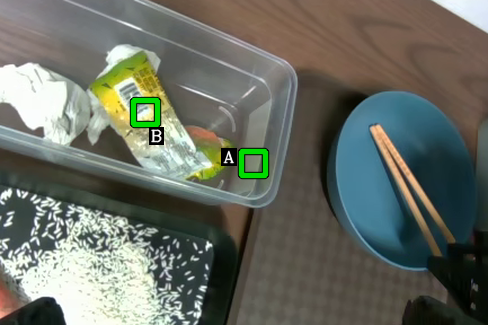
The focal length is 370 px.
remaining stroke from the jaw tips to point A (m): 0.251
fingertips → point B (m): 0.252
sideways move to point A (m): right: 0.019
